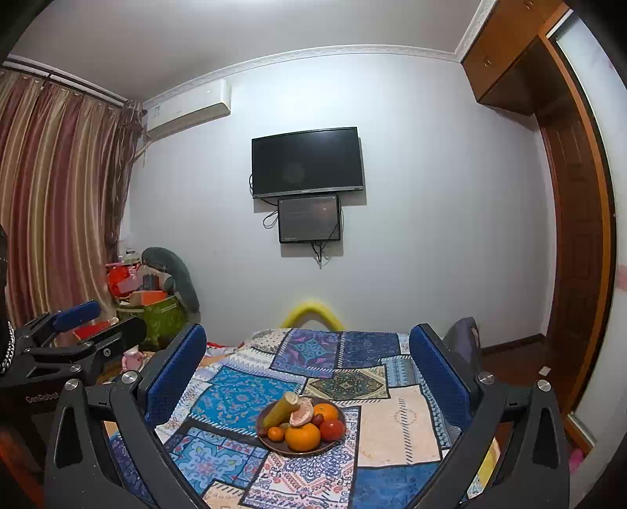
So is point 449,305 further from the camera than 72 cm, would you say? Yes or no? yes
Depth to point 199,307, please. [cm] 178.0 cm
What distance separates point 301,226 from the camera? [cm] 152.1 cm
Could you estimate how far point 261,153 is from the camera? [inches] 60.1 in
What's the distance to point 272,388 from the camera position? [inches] 24.3 in
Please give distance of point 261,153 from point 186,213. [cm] 76.6 cm
